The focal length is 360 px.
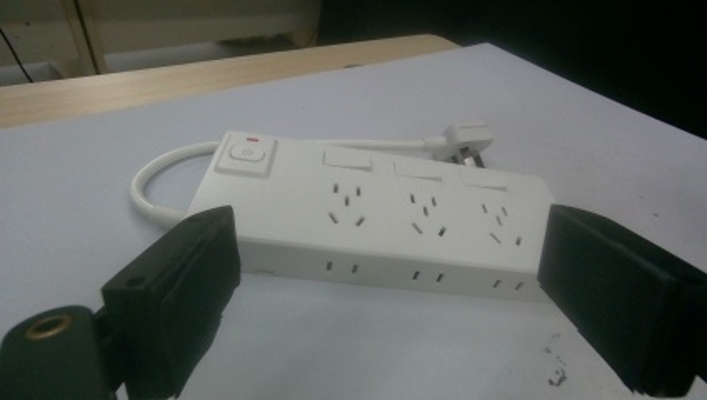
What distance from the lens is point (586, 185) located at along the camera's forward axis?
0.301m

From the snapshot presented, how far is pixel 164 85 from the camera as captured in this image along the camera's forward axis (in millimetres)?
333

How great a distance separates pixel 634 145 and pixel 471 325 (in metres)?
0.339

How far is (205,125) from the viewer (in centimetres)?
26.0

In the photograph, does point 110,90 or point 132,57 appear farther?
point 132,57

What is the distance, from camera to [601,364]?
0.580 ft

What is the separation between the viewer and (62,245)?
0.169m

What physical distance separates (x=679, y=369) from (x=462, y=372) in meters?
0.109

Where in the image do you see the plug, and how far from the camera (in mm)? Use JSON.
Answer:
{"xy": [466, 139], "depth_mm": 258}

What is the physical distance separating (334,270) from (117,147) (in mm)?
163

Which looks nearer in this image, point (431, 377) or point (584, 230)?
point (584, 230)

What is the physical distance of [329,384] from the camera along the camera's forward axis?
146mm

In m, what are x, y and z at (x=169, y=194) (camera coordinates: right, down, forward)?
(-0.105, -0.003, 0.207)

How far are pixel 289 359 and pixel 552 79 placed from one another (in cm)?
52.4

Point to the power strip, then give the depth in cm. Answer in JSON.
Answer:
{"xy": [376, 217], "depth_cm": 18.9}

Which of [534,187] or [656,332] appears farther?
[534,187]

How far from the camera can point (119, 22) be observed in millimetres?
1168

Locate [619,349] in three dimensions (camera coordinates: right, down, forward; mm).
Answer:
(53, 29, 70)

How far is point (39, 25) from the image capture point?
102.4 centimetres
